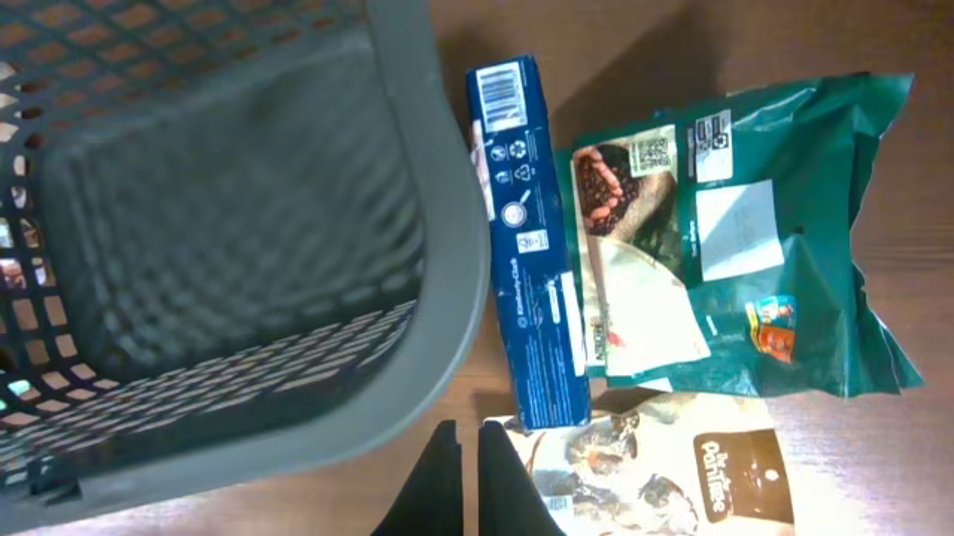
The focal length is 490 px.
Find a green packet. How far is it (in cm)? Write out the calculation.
Position in the image: (713, 192)
Edges: (733, 94), (744, 394)
Apparent size = √((744 - 733)² + (394 - 94)²) = 300 px
Physical size ≈ 20.5 cm
Depth = focal length · physical size / apparent size = 490 · 20.5 / 300 = 33.5 cm
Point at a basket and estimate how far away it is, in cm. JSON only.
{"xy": [246, 246], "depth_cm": 42.2}
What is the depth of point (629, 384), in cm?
36.9
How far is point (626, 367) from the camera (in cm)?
36.4
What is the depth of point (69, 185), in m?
0.444
